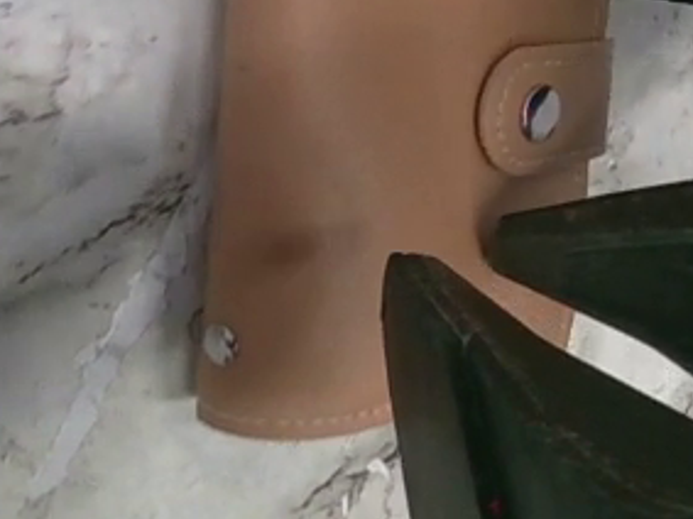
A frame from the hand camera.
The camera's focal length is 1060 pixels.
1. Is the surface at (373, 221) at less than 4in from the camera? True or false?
False
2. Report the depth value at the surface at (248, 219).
Approximately 6.5in
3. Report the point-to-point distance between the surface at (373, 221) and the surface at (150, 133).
Approximately 1.5in
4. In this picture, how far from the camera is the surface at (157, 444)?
Approximately 7.2in
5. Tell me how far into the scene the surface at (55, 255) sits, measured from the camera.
Approximately 6.3in
